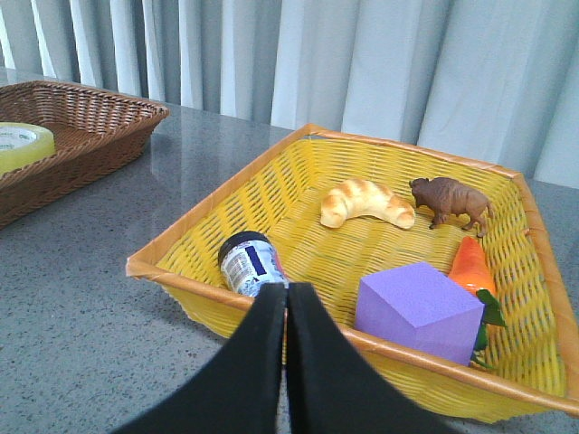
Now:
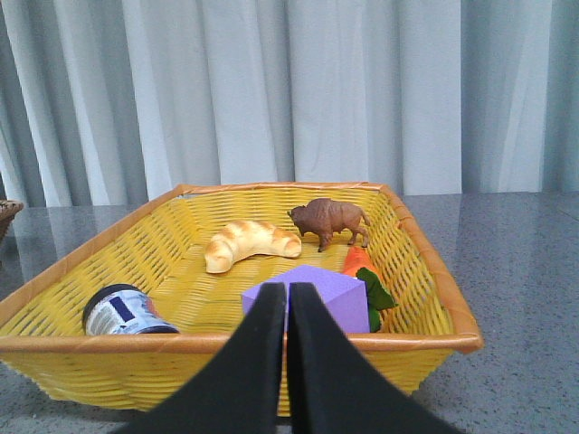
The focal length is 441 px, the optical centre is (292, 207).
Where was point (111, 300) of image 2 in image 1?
[247, 248]
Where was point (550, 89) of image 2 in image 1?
out of view
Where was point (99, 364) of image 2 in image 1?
[236, 313]
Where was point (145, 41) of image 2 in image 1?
out of view
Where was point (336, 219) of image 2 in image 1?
[459, 204]
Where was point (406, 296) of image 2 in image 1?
[517, 318]
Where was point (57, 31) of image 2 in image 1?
out of view
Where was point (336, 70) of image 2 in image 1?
[502, 27]
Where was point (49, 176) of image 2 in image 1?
[186, 76]
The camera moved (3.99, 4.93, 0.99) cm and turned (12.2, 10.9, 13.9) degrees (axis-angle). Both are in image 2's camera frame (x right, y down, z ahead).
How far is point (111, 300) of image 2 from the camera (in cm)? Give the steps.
Same point in image 1: (247, 248)
Lens distortion: small
Without the rotation = (247, 248) rotated by (-12.2, -10.9, -13.9) degrees = (180, 370)
Shift in y = 370 - 300 = 70 px
Pixels from centre = 370 - 207 = 163 px
Depth = (focal length * move down - pixels from centre * move ahead) / shift = (441 * 4.93 - 163 * 0.99) / 70 = (2174.13 - 161.37) / 70 = 2012.76 / 70 = 28.8 cm
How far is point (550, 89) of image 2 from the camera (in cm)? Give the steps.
Same point in image 1: out of view, so can't triangulate
Depth by eye: about 63.3 cm
